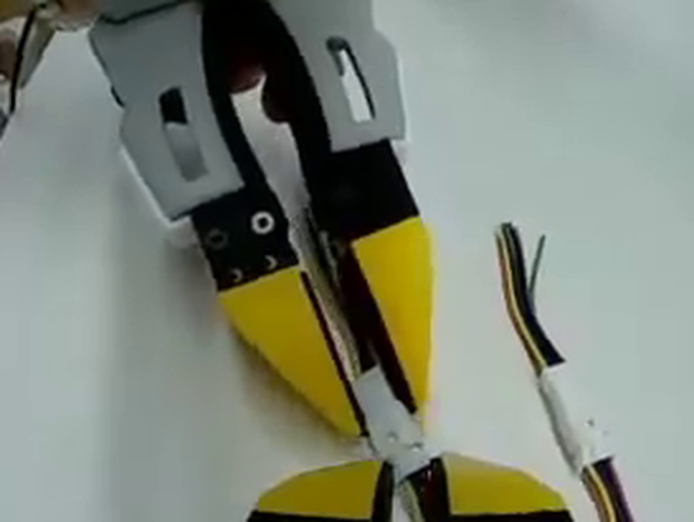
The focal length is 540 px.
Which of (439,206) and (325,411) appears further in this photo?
(439,206)

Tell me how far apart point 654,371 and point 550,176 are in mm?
102

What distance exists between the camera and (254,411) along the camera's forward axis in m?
0.154

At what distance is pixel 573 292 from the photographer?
179 millimetres

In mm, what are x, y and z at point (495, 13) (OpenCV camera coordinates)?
(106, -181, 352)

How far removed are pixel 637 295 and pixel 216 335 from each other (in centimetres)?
14.9

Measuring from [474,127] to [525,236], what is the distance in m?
0.076

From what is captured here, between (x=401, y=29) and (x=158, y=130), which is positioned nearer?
(x=158, y=130)

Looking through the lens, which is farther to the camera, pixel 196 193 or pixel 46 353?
pixel 46 353

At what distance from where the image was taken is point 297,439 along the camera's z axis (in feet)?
0.485

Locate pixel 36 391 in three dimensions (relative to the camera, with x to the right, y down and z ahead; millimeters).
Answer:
(-106, 45, 157)

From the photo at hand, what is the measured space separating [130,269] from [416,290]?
116 millimetres

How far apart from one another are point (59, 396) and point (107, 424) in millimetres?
23

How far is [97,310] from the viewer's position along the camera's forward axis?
180mm

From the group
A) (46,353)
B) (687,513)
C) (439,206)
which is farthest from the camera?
(439,206)

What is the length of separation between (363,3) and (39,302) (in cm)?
15.8

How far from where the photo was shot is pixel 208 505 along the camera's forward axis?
0.439ft

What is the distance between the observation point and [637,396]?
0.149 meters

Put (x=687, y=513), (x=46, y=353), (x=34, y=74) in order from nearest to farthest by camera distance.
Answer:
(x=687, y=513)
(x=46, y=353)
(x=34, y=74)

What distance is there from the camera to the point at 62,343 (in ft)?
0.559

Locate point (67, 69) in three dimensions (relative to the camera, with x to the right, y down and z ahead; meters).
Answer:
(-0.196, -0.127, 0.317)

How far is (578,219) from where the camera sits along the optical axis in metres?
0.204

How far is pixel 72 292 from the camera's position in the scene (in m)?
0.186
